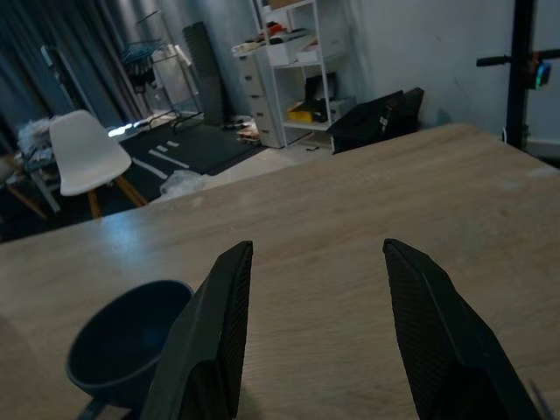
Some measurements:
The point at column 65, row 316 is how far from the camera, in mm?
It's 394 mm away.

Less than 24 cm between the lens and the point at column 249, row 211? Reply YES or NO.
NO

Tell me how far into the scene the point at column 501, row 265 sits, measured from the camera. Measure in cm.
The depth is 29.2 cm.

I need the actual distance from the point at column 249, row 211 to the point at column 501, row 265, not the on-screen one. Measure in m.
About 0.307 m, straight-line.

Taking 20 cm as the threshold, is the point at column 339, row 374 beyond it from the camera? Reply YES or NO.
YES

